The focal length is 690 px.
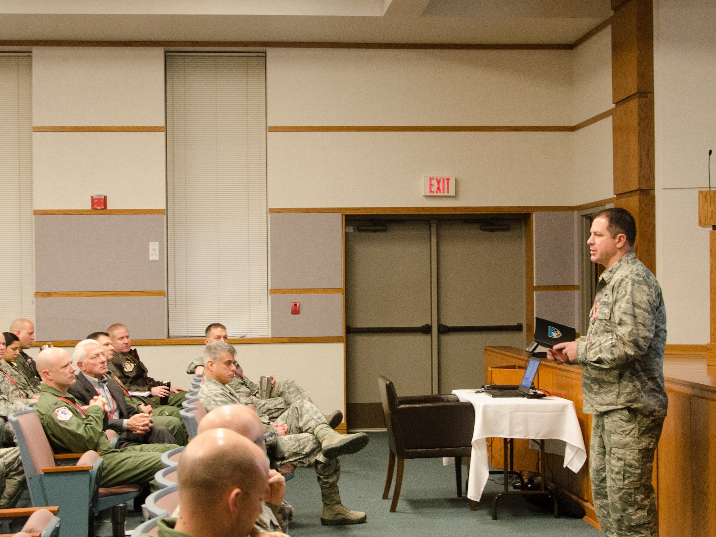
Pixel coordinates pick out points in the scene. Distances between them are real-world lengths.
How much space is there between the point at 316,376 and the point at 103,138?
3.20 m

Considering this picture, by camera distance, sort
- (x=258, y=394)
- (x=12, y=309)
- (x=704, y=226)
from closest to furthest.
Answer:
(x=704, y=226), (x=258, y=394), (x=12, y=309)

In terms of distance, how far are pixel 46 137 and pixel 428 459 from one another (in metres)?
4.83

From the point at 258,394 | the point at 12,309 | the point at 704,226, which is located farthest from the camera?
the point at 12,309

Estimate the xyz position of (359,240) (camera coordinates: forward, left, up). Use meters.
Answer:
(7.26, -0.01, 0.29)

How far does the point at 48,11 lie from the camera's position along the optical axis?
6.28 metres

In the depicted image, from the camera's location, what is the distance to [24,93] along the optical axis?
279 inches

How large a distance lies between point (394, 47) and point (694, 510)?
5.34 meters

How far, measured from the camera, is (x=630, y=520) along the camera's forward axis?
9.80 ft

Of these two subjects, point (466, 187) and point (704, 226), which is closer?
point (704, 226)

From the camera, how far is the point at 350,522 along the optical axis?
4289 mm

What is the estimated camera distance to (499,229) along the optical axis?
7368mm

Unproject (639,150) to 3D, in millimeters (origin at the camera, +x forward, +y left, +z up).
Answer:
(5855, -2387, 997)

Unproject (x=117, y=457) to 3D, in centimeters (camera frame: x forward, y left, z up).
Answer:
(358, 124, -98)

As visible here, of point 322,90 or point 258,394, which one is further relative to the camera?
point 322,90

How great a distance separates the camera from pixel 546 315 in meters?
7.13

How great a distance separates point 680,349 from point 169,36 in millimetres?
5539

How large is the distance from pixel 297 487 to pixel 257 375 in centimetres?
192

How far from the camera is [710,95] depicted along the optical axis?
18.8ft

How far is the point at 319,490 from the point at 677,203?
3.72m

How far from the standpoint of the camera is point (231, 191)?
718cm

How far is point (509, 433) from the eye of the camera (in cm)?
430
